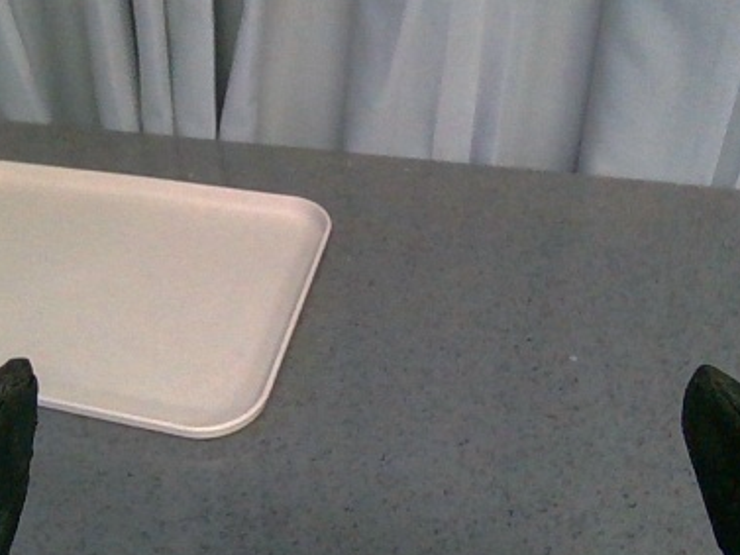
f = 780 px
[request] Which object has the greater depth, the surface at <589, 438> or the surface at <564, 234>?
[reply] The surface at <564, 234>.
[request] What's the depth to the surface at <446, 26>?
[reply] 56.4 cm.
[request] How far would I have to move to get from the surface at <338, 18> to the surface at <589, 438> in a straight line?
[reply] 36.2 cm.
[request] Along the viewing direction, how far away is the surface at <356, 361>?
[reply] 45.6 cm.
[request] What is the distance between the surface at <356, 361> and the surface at <158, 206>, measured point to point?
[reply] 22.1 cm.
[request] Depth reading at the surface at <158, 206>?
[reply] 58.0 cm.
[request] Depth of the surface at <338, 18> from the viewer?
[reply] 59.8 cm.
